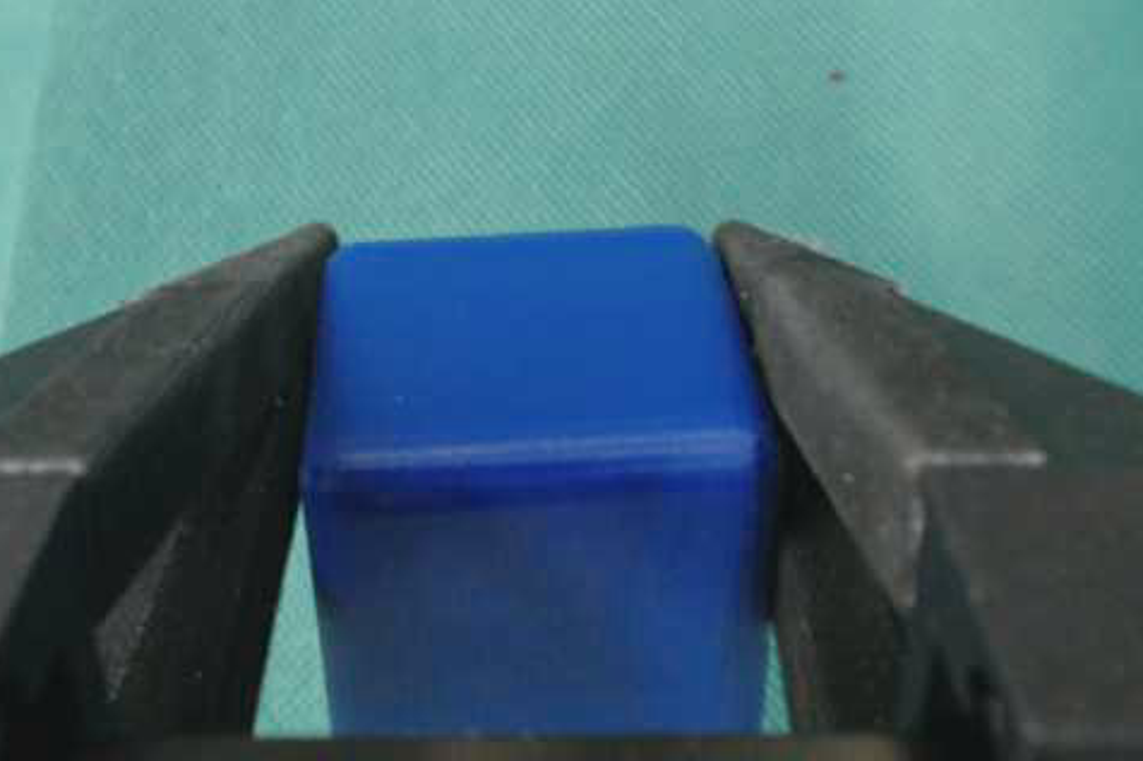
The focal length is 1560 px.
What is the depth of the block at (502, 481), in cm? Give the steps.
Actual span ≈ 3.5 cm
Opposite edges: (303, 483), (771, 479)
Span in the image = √((771 - 303)² + (483 - 479)²) = 468 px
Depth = focal length · actual span / span in the image = 1560 · 3.5 / 468 = 11.7 cm
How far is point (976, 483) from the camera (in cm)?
8.8
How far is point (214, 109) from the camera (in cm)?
23.1
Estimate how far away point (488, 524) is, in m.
0.119
